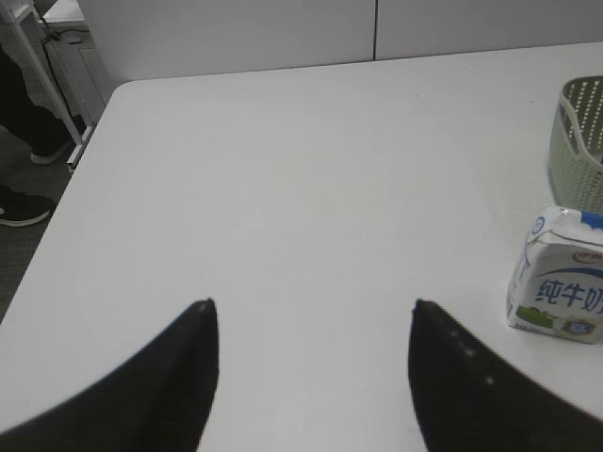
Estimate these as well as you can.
### Guess how far the point at 375,83 is from the lens. Round it.
64 centimetres

### At what distance from the camera does the milk carton at 558,287 appear? Round it.
33 centimetres

### Depth ordering question: the point at 587,82 in front of the point at 562,75 relative to the camera? (Y/N)
Y

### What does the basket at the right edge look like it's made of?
Looks like plastic

### how far away is the point at 128,304 from the camera in this shot
Round it.
41 centimetres

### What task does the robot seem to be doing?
It may be moving items between the table and the basket, but nothing is being handled yet.

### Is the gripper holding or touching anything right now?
No, nothing between the fingers

